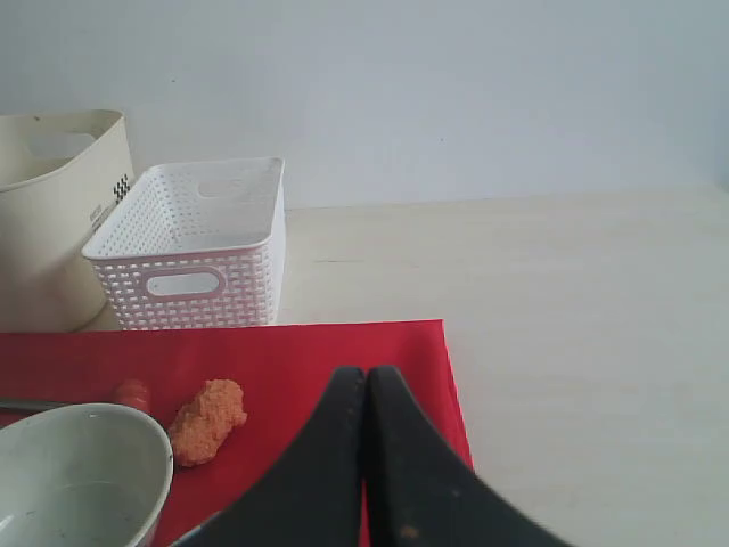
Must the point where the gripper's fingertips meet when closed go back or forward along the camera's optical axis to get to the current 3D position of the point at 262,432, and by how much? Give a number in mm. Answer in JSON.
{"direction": "forward", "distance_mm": 248}

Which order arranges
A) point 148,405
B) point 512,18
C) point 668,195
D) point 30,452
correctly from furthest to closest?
point 668,195, point 512,18, point 148,405, point 30,452

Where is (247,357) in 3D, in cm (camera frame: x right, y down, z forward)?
(-8.7, 8.1, 43.0)

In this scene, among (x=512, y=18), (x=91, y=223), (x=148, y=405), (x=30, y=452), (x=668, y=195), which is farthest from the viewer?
(x=668, y=195)

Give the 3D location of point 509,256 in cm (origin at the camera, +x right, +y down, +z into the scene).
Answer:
(15.0, 0.6, 57.2)

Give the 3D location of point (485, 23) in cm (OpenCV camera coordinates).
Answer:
(13.2, -24.2, 60.2)

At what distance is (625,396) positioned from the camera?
0.394 metres

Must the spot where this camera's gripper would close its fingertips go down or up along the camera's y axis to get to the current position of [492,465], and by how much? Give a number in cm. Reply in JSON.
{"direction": "down", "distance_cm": 9.8}

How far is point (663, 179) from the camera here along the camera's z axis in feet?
2.268

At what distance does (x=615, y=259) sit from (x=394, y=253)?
21.8 centimetres

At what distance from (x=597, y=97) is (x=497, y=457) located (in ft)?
1.497

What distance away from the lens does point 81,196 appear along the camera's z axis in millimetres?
469

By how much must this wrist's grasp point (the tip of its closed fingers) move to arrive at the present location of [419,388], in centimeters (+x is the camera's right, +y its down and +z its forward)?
(3.8, 6.0, 26.2)

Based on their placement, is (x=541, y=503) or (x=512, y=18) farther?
(x=512, y=18)

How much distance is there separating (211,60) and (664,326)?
0.519m

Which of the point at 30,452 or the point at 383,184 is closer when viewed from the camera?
the point at 30,452

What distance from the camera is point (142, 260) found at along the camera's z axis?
0.428 metres

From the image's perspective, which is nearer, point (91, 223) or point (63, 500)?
point (63, 500)

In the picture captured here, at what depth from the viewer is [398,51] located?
2.022ft

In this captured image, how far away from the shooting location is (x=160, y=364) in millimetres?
429

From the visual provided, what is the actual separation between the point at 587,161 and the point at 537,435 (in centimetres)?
41.8

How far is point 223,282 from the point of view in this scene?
17.54 inches

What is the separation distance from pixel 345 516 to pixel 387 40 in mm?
604

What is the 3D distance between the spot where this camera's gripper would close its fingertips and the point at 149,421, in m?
0.238

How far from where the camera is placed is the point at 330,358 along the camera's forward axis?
0.425 meters

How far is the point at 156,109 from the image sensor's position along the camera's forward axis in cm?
65.0

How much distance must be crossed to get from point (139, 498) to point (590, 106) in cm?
59.1
